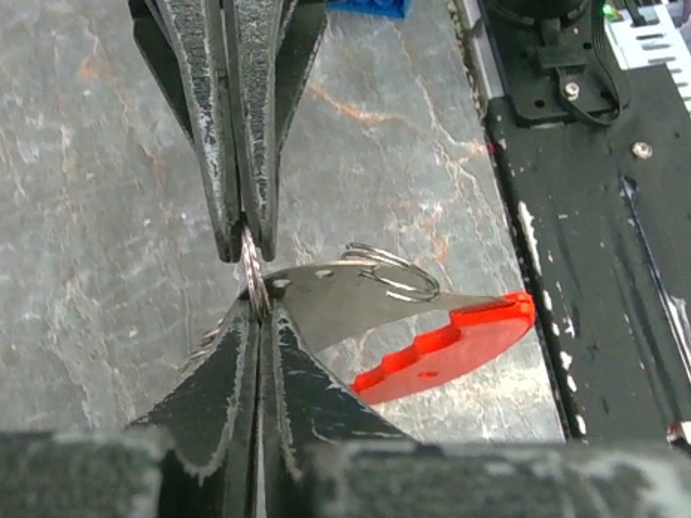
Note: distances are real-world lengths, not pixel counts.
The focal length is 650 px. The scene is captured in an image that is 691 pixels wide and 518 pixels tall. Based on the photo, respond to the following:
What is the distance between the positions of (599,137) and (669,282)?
0.315 ft

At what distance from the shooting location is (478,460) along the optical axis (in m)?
0.034

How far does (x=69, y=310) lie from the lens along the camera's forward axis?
1.225 feet

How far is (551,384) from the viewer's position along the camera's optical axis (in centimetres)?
35.8

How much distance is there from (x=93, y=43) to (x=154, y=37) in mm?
353

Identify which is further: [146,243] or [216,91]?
[146,243]

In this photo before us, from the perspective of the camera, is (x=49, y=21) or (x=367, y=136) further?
(x=49, y=21)

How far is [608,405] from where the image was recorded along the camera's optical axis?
1.129 feet

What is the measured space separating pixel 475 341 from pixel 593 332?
0.203 m

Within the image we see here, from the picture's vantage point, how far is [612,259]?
0.375 metres

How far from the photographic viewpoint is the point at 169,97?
0.501 feet

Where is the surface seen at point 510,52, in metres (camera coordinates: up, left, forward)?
(0.134, -0.105, 0.428)

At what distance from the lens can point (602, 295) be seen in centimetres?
36.7

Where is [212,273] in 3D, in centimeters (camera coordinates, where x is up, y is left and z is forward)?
(-0.8, 8.1, 38.1)

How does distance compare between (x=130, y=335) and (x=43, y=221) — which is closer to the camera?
(x=130, y=335)

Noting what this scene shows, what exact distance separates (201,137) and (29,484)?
9.7 cm

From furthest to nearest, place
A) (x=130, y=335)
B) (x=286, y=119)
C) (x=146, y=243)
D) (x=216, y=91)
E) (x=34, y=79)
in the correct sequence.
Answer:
(x=34, y=79), (x=146, y=243), (x=130, y=335), (x=286, y=119), (x=216, y=91)

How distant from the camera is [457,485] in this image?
0.033 metres

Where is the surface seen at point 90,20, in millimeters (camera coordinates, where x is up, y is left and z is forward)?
(185, 197, 471)

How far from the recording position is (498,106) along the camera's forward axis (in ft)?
1.379

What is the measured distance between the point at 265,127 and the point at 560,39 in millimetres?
360

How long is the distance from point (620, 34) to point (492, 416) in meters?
0.270

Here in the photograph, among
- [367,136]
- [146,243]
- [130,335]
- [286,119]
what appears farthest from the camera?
[367,136]
